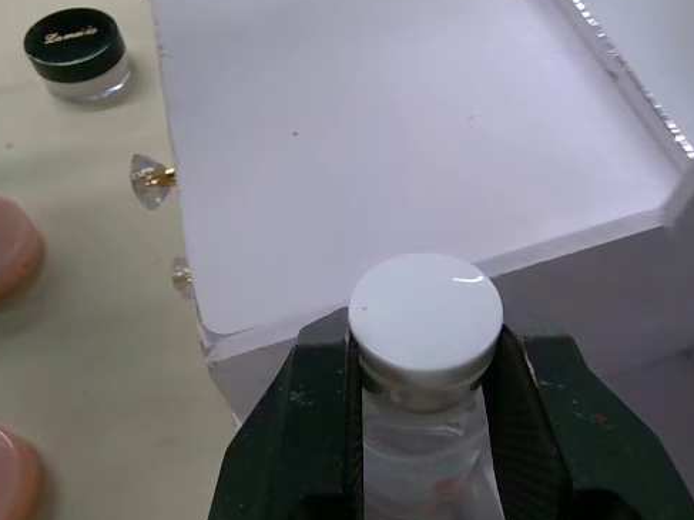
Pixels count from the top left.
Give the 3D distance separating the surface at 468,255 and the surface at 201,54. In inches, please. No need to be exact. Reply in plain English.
Measured in 3D, the distance from the surface at 468,255 to the surface at 201,54 is 4 in.

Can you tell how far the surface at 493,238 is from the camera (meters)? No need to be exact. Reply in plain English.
From the viewpoint of this photo, the surface at 493,238 is 0.13 m away.

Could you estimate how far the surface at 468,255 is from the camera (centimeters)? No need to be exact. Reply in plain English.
The z-distance from the camera to the surface at 468,255 is 13 cm.

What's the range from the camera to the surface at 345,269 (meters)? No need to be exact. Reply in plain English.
Seen from the camera, the surface at 345,269 lies at a depth of 0.13 m.

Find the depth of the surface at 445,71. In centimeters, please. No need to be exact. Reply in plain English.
The surface at 445,71 appears at a camera distance of 16 cm.

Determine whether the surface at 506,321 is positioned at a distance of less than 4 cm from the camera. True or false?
false

